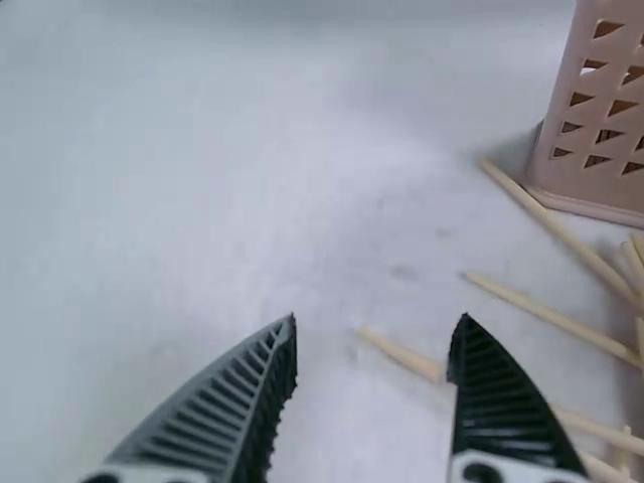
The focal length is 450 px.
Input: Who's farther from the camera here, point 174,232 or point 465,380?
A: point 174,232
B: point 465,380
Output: A
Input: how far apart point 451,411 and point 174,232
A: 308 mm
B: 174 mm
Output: B
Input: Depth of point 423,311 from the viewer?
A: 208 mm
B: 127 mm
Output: A
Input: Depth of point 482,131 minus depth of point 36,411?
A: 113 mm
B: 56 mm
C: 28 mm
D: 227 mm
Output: B
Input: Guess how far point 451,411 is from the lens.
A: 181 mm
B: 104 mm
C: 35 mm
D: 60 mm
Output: A
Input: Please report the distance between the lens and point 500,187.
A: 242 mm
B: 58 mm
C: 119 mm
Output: A
